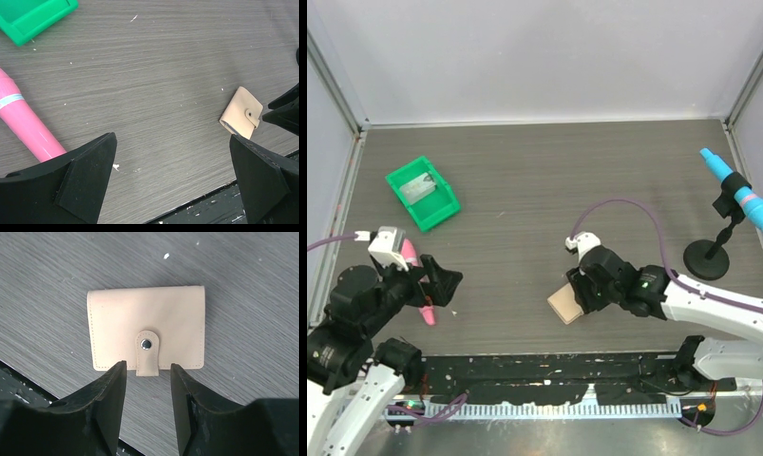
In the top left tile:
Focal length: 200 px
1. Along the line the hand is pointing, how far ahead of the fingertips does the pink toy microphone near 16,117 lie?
Around 8.0 cm
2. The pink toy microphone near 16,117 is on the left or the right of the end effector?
Left
